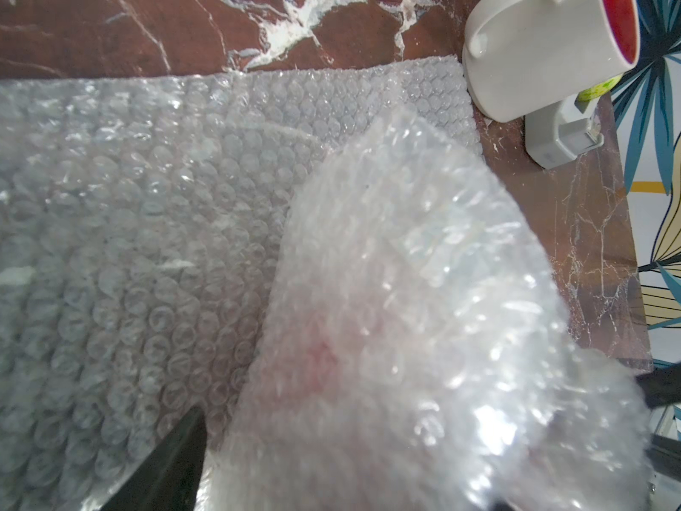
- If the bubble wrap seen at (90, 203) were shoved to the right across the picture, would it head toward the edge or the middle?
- the middle
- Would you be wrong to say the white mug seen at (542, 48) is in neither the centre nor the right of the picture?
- yes
